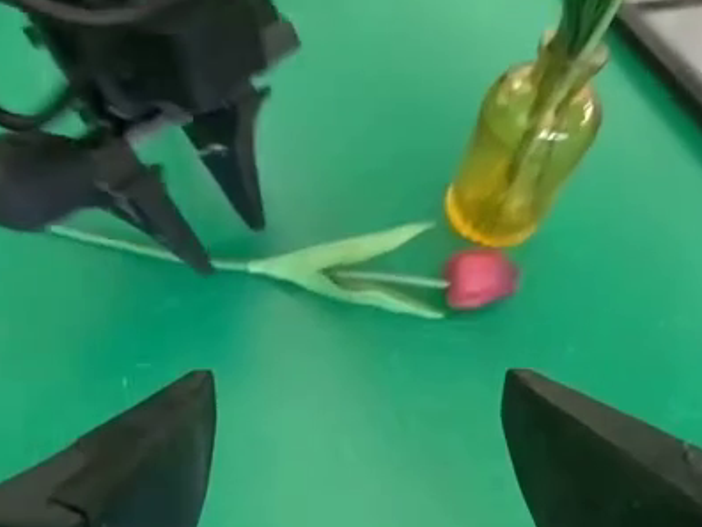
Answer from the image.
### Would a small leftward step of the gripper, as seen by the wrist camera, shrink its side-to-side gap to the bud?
no

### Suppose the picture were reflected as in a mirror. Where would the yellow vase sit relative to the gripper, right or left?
left

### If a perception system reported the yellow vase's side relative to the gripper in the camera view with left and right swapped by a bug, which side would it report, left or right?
left

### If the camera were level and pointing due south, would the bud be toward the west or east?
west

